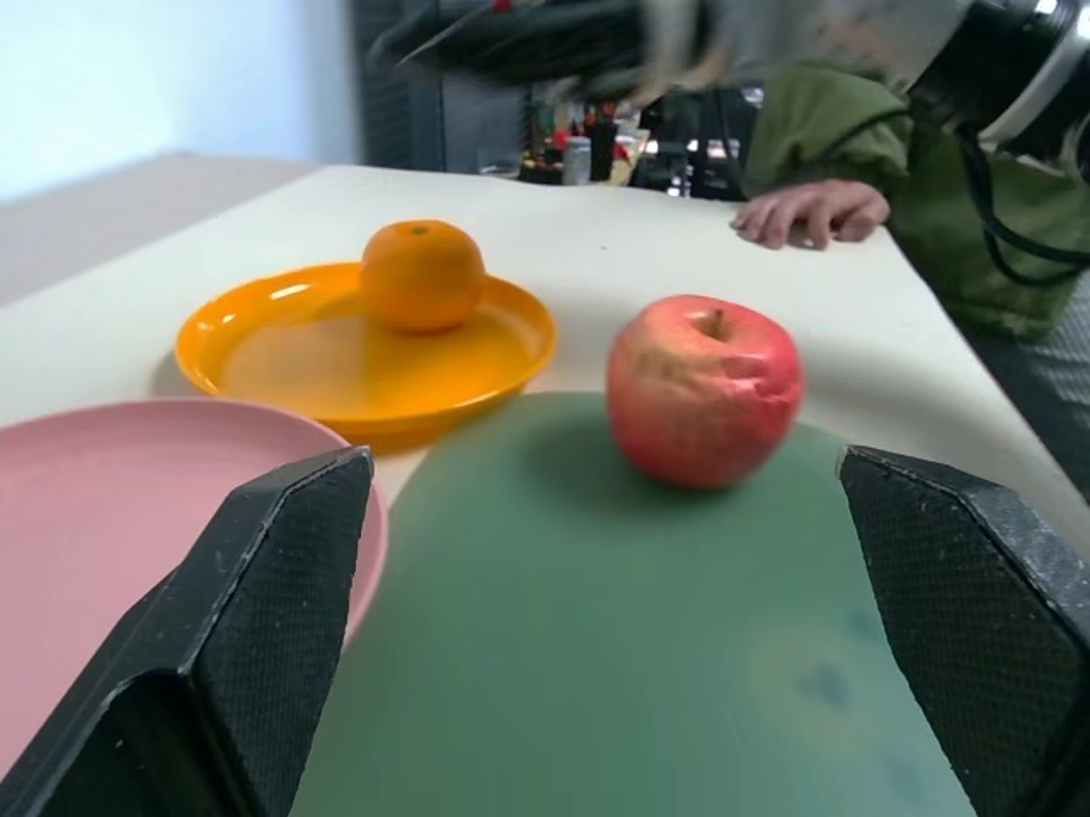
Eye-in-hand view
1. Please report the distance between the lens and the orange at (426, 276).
About 0.377 m.
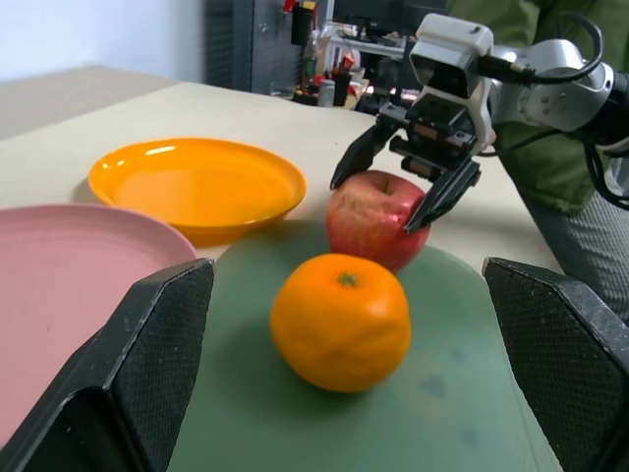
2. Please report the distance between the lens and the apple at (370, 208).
About 0.263 m.
